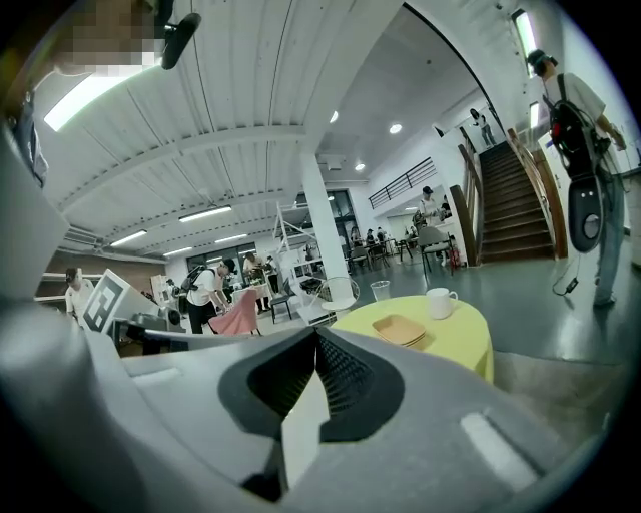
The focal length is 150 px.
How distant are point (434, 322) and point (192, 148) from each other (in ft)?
8.33

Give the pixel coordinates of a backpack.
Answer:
[576, 131]

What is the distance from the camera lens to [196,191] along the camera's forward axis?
2.38 m

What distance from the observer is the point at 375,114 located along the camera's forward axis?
400.6 centimetres

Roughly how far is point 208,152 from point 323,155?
525.2 centimetres

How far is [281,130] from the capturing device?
163.3 cm

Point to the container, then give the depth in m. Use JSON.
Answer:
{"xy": [400, 330], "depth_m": 0.422}

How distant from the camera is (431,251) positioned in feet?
6.72

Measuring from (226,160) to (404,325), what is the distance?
283.2 cm

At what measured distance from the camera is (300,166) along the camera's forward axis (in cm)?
213.7

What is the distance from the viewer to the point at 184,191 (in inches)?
86.57

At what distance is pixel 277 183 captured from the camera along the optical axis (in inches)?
124.80

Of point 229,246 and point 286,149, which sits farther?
point 229,246

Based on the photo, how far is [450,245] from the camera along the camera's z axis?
184.6cm

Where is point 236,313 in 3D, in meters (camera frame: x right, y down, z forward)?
(-1.066, 0.800, 1.771)

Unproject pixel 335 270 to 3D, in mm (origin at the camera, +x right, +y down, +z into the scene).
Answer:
(226, 246, 2050)

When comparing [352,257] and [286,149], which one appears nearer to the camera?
[286,149]

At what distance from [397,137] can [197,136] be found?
23.320ft
